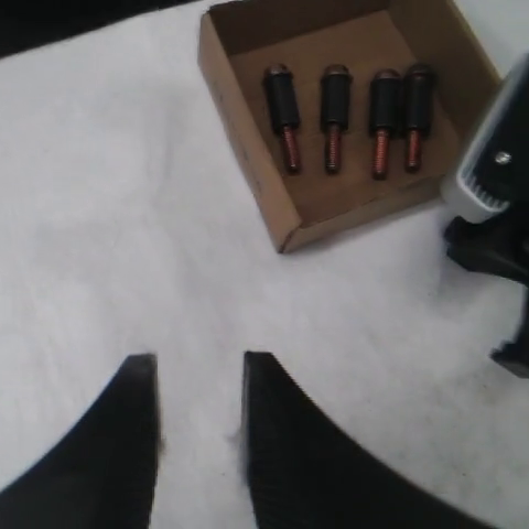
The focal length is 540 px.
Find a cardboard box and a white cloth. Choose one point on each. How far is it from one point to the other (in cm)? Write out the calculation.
Cardboard box: at (244, 144), depth ~ 32.2 cm
White cloth: at (8, 244), depth ~ 30.8 cm
Offset in the image plane ~ 14.7 cm
Depth offset = 32.2 - 30.8 = 1.4 cm
Straight-line distance = sqrt(offset in the image plane**2 + depth offset**2) = sqrt(14.7**2 + 1.4**2) = 14.8 cm
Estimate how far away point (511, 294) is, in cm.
34.7
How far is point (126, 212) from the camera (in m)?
0.32
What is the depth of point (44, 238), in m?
0.31
